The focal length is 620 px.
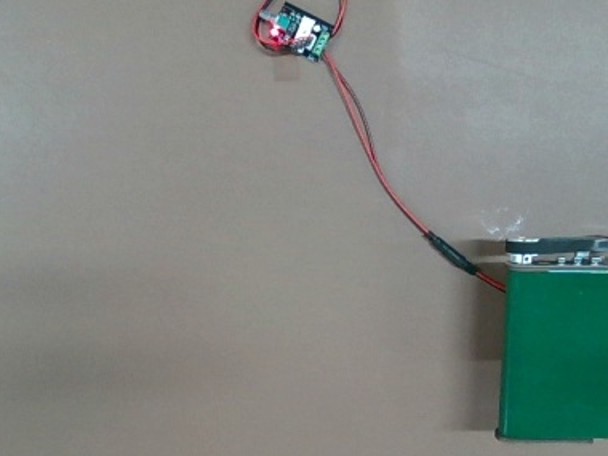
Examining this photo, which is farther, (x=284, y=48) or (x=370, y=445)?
(x=370, y=445)

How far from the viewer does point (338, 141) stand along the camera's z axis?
57.8 centimetres

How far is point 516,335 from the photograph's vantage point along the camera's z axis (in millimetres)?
531

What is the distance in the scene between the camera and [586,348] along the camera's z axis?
20.92 inches

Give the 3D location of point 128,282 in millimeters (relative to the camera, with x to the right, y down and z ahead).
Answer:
(-167, 52, 584)

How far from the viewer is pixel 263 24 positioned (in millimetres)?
560

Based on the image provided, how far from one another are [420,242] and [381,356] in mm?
116

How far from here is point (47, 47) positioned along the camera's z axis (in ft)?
1.842

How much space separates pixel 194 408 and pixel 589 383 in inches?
14.25

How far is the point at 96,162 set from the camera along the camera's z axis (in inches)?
22.55

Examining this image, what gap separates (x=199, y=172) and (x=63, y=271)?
6.37 inches

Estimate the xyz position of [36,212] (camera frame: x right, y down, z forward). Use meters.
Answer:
(-0.253, -0.015, 0.575)

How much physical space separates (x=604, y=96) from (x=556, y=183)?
87mm

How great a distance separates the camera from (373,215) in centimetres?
58.5

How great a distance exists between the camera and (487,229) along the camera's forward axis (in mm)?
589

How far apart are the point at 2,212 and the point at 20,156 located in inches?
2.20

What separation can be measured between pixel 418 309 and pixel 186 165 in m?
0.258

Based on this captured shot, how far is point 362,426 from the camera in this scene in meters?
0.604

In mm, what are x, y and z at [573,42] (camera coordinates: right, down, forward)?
(242, -166, 575)
